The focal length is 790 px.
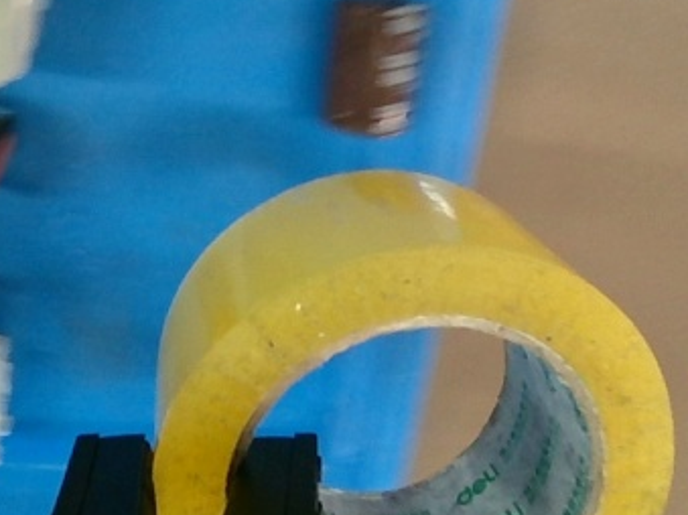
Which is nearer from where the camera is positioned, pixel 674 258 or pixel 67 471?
pixel 67 471

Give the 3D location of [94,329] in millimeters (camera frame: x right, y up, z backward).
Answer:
(-99, -28, -303)

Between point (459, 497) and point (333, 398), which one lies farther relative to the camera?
point (333, 398)

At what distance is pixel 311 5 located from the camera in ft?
0.838

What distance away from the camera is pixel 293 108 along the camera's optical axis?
27.2cm

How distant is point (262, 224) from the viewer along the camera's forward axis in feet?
0.488

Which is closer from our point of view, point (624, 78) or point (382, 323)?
point (382, 323)

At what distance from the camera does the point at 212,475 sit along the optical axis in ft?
0.432

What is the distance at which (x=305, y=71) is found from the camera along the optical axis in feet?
0.873

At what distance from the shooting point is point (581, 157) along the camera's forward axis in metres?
0.300

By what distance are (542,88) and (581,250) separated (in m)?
0.071

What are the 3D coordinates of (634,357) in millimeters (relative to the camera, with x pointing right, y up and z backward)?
(47, -16, -136)

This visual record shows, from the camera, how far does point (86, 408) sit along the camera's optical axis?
1.054 feet

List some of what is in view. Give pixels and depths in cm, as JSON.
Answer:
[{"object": "yellow tape roll", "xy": [415, 390], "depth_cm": 30.4}]

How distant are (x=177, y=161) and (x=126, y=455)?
162 mm

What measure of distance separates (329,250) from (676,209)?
231 mm

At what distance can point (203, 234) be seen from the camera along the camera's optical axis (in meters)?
0.290

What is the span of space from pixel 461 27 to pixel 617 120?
0.085 meters
